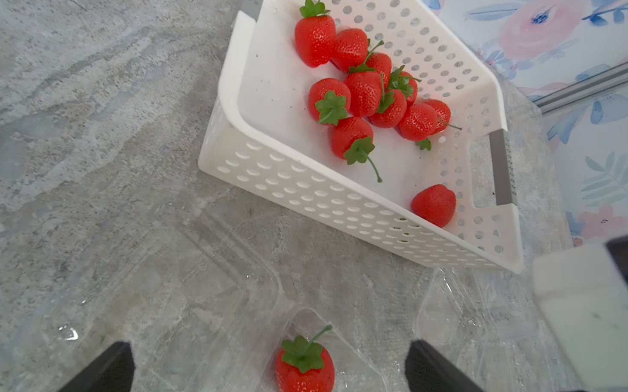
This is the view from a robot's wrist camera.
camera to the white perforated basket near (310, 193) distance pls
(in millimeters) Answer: around 193 millimeters
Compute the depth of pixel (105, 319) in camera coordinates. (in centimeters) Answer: around 14.6 centimeters
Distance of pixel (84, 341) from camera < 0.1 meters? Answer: no
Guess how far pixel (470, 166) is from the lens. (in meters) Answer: around 0.353 meters
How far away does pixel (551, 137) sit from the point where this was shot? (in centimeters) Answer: around 76.7 centimeters
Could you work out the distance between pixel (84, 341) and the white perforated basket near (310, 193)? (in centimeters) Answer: around 15.1 centimeters
